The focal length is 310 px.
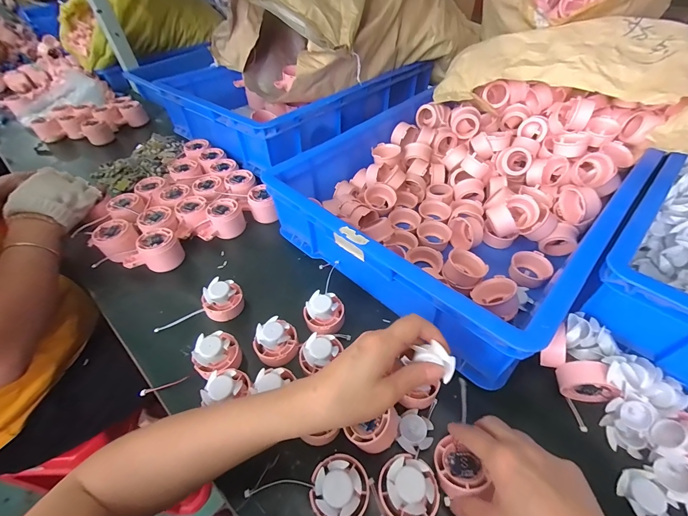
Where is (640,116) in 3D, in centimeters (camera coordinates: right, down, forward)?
(47.4, -22.6, 49.5)

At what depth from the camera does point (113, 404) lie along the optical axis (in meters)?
0.55

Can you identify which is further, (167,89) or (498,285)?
(167,89)

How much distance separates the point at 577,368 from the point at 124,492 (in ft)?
1.43

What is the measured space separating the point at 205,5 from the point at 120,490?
4.290ft

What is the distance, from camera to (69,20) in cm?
98.7

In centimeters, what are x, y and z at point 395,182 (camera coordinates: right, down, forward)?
(8.9, -13.2, 54.2)

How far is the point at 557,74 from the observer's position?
489mm

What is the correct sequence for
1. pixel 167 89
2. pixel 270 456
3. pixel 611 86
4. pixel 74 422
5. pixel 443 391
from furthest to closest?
pixel 167 89 > pixel 74 422 > pixel 611 86 > pixel 443 391 > pixel 270 456

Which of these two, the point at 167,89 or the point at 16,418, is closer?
the point at 16,418

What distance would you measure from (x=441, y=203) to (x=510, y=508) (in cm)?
43.1

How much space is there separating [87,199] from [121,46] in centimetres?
61.8

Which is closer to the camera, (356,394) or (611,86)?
(356,394)

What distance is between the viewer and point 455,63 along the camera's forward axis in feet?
1.96

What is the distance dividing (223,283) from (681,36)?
0.75 m

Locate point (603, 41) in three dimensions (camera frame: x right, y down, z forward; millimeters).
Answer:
(396, -330, 473)

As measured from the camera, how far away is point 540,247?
1.565 feet

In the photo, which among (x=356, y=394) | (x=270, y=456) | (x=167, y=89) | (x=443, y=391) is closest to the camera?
(x=356, y=394)

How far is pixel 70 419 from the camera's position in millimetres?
514

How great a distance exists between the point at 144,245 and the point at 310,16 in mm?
479

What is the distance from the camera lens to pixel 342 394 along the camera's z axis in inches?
9.25

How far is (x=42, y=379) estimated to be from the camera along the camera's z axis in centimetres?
49.7

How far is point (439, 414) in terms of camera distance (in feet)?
1.14
